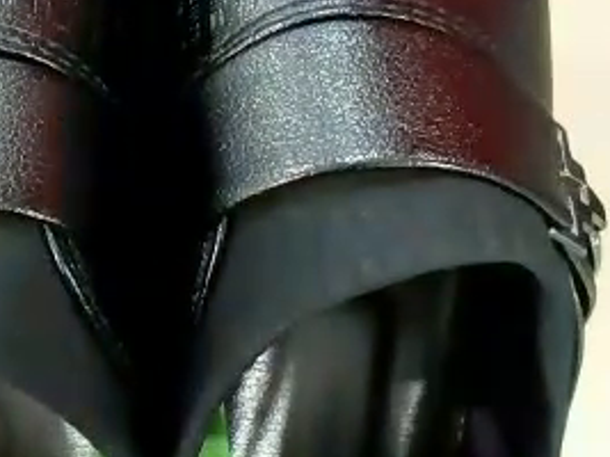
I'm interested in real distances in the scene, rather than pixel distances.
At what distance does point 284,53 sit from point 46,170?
3.8cm

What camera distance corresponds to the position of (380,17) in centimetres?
12.0

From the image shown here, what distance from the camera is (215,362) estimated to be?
11.0 centimetres

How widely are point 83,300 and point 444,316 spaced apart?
0.204ft

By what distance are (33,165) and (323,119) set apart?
4.0 centimetres

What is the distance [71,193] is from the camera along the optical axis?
4.36 inches

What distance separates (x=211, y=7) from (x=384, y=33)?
0.03 meters

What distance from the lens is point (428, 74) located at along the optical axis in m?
0.12

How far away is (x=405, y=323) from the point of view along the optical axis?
141 millimetres

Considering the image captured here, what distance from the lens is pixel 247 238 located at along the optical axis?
0.11m

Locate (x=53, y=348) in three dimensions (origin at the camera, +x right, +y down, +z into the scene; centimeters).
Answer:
(-3.2, 1.6, 10.3)

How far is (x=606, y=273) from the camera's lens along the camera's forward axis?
1.014 feet

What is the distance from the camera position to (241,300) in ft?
0.36

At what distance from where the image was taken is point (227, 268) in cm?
11.3

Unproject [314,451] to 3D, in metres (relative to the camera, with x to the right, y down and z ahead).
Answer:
(0.002, 0.039, 0.144)

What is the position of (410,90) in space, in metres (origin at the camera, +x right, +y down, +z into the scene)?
(0.015, -0.019, 0.115)

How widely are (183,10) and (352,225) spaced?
0.05 m
